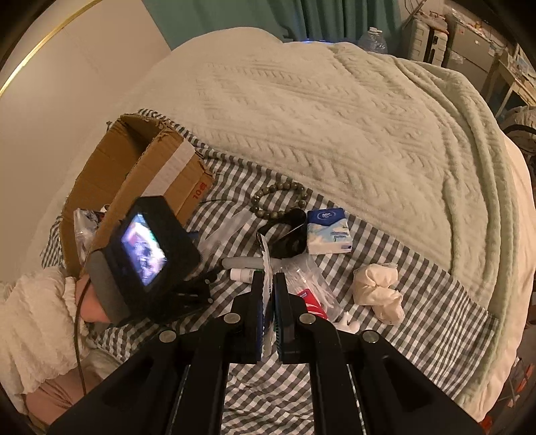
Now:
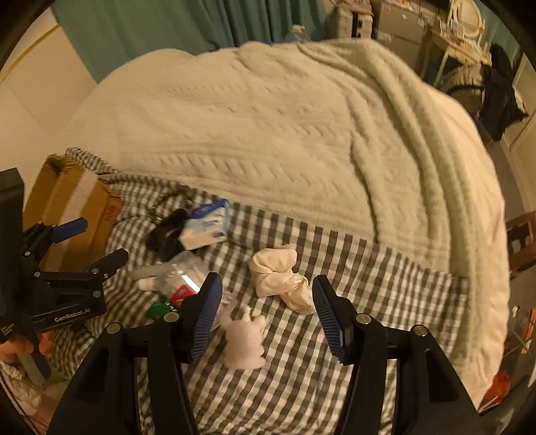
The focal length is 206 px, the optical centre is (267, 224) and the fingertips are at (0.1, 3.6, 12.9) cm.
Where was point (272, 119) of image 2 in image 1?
[381, 137]
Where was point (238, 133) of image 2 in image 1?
[356, 145]
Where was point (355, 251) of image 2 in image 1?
[436, 279]
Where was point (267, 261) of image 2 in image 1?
[375, 276]
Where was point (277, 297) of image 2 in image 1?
[370, 306]
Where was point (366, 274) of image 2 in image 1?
[437, 299]
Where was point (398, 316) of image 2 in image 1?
[447, 337]
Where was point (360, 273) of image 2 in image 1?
[434, 297]
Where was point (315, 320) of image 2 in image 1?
[394, 330]
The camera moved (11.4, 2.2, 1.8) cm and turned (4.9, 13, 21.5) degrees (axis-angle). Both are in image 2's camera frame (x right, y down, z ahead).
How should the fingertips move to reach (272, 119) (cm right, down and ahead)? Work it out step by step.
Match in image 1: (381, 137)
Lens distortion: too large to triangulate
Depth ~ 29.9 cm
Right of the camera ~ 0.9 cm
Down from the camera ~ -16.8 cm
From the fingertips = (right, down, depth) - fingertips = (0.9, -16.8, 29.9) - (0.1, 3.6, 12.9) = (0.8, -20.4, 17.0) cm
Between the fingers? no
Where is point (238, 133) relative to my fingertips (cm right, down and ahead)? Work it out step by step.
Match in image 1: (356, 145)
Lens distortion: too large to triangulate
Depth ~ 29.1 cm
Right of the camera ~ -4.4 cm
Down from the camera ~ -13.9 cm
From the fingertips = (right, down, depth) - fingertips = (-4.4, -13.9, 29.1) - (0.1, 3.6, 12.9) = (-4.5, -17.5, 16.2) cm
Between the fingers? no
